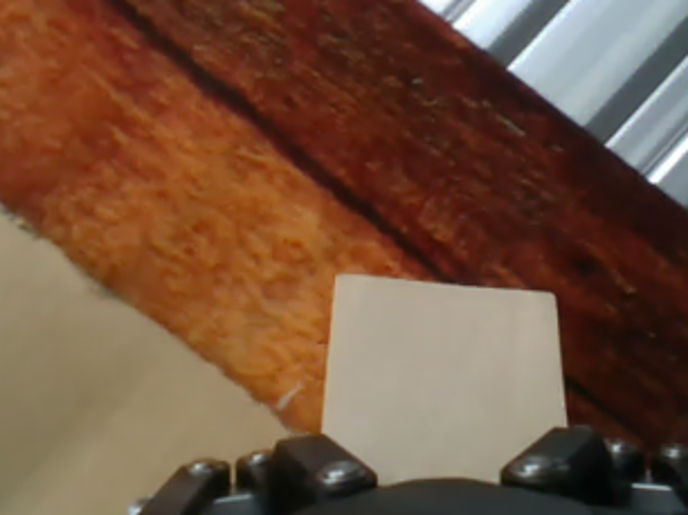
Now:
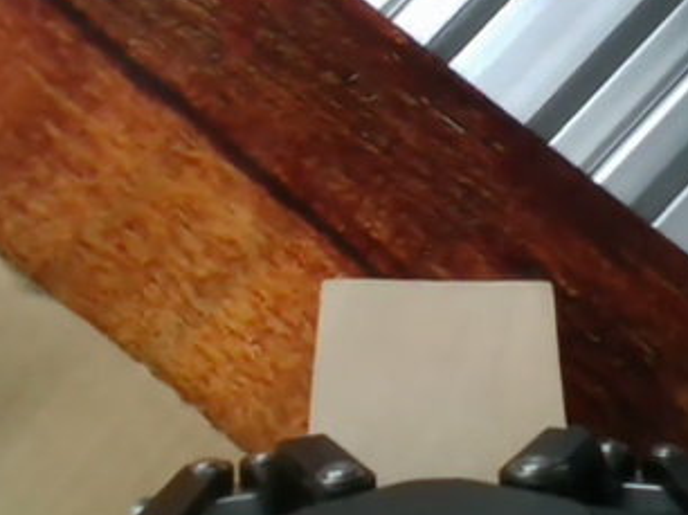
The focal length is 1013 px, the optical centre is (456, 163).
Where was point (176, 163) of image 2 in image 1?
[242, 167]
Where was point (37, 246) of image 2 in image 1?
[105, 250]
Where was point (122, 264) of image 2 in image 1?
[191, 267]
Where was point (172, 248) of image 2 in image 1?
[239, 251]
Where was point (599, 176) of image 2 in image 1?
[654, 177]
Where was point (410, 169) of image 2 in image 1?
[472, 173]
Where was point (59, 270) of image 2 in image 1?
[129, 274]
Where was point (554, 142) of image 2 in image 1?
[611, 144]
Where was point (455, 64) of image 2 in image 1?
[514, 68]
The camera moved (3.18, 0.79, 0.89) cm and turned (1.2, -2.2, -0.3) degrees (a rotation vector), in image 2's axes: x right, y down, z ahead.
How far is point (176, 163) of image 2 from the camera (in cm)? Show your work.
In image 1: (242, 167)
Lens distortion: small
With the camera's turn undone = (242, 167) rotated by (-1.2, 2.2, 0.3) degrees = (282, 187)
Shift in x = 282 - 176 = 106 px
Pixels from centre = 282 - 456 = -174 px
Depth = (focal length · move right - pixels from centre · move ahead) / shift = (1013 · 3.18 - (-174) · 0.89) / 106 = (3221.34 - (-154.86)) / 106 = 3376.2 / 106 = 31.9 cm
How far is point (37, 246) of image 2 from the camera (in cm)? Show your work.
In image 1: (105, 250)
Lens distortion: small
With the camera's turn undone = (105, 250) rotated by (-1.2, 2.2, 0.3) degrees = (147, 268)
Shift in x = 147 - 37 = 110 px
Pixels from centre = 147 - 456 = -309 px
Depth = (focal length · move right - pixels from centre · move ahead) / shift = (1013 · 3.18 - (-309) · 0.89) / 110 = (3221.34 - (-275.01)) / 110 = 3496.35 / 110 = 31.8 cm
